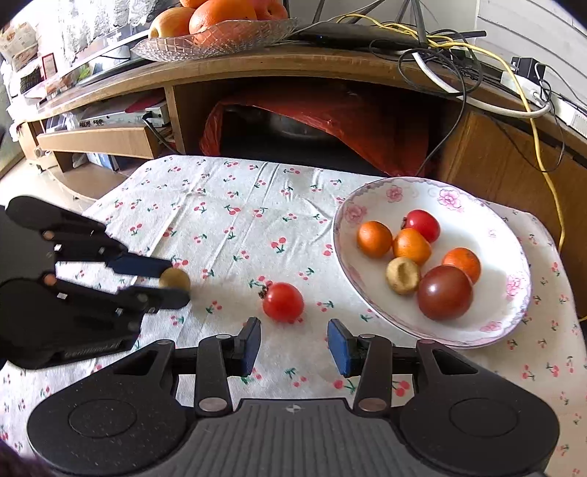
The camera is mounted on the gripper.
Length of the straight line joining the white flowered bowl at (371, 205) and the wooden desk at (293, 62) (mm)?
I'd say 173 mm.
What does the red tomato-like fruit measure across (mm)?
Something like 29 mm.
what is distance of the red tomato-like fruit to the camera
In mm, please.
Roughly 178 mm from the viewpoint.
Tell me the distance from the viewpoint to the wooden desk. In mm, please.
I'd say 233 mm.
